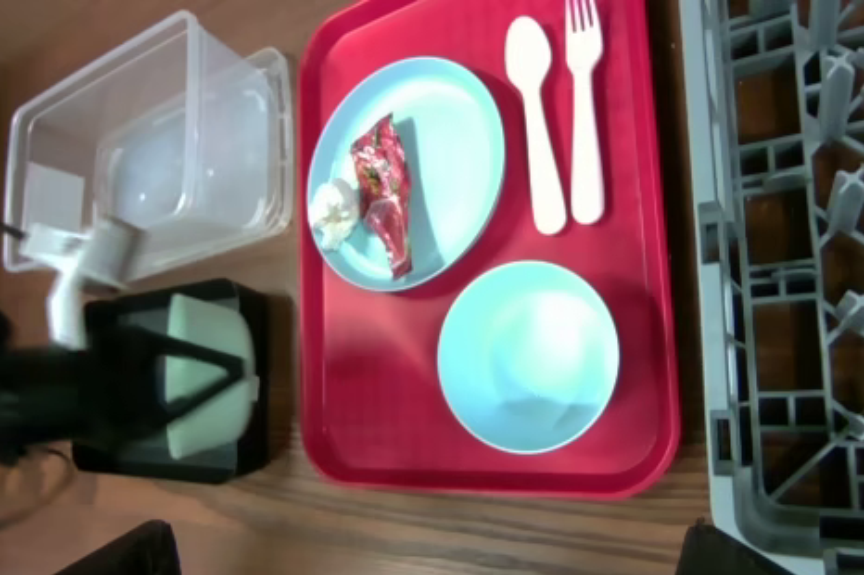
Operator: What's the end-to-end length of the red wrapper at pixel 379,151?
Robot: About 12.8 cm
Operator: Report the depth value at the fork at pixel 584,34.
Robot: About 40.8 cm
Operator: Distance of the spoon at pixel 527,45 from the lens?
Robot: About 42.8 cm
